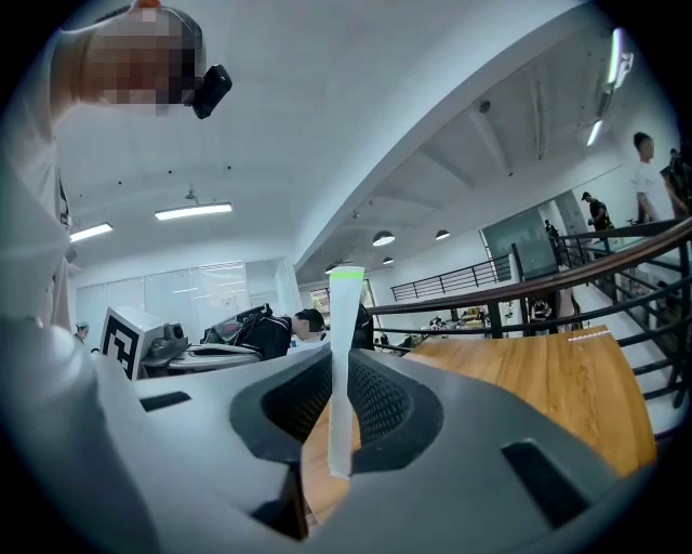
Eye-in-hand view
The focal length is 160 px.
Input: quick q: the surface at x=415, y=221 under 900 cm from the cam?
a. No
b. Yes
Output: b.
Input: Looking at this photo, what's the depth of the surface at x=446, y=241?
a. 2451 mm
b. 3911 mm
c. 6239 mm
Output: c.
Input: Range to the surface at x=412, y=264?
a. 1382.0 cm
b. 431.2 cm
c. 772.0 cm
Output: c.
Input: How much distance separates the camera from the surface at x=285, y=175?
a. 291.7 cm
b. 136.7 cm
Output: a.
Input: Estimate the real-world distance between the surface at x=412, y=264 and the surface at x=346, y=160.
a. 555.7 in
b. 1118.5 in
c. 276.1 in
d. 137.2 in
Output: c.
